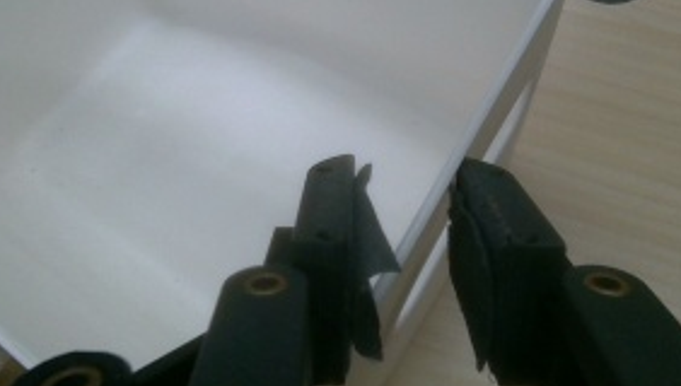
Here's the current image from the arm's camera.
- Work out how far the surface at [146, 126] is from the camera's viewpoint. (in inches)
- About 11.5 inches
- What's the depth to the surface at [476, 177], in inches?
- About 3.6 inches
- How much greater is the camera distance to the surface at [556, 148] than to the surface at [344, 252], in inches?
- About 7.3 inches
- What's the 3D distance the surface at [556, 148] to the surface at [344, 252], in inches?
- About 8.6 inches
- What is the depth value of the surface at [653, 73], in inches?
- About 10.8 inches
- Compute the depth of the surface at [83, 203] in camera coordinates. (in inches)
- About 10.9 inches
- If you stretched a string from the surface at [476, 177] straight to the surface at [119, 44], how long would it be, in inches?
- About 11.2 inches
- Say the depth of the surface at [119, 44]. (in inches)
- About 12.3 inches
